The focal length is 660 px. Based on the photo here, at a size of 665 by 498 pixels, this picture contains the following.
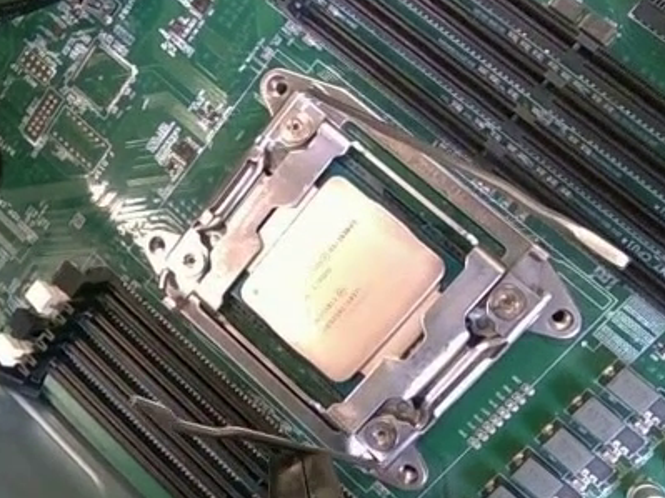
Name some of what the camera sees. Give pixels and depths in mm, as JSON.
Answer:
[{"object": "cpu", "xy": [344, 293], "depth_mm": 169}]

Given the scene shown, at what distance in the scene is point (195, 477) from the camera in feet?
0.601

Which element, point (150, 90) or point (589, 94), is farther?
point (150, 90)

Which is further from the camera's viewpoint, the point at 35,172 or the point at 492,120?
the point at 35,172

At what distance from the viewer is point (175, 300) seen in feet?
0.598

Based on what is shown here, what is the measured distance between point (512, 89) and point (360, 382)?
80mm

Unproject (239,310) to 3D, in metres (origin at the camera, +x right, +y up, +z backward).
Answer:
(-0.026, -0.017, -0.177)

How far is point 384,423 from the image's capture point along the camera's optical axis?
0.169 meters

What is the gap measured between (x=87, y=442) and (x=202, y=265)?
6.8 centimetres

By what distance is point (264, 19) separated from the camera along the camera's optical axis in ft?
0.588

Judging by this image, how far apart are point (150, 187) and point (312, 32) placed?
0.202 ft

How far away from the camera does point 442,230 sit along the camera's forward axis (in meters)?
0.169

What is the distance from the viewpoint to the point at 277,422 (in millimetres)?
180

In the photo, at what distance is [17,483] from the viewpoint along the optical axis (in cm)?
16.4

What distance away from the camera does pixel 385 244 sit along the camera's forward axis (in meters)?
0.167

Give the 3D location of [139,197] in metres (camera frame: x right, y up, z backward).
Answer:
(-0.056, 0.015, -0.187)

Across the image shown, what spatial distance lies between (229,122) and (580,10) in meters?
0.090
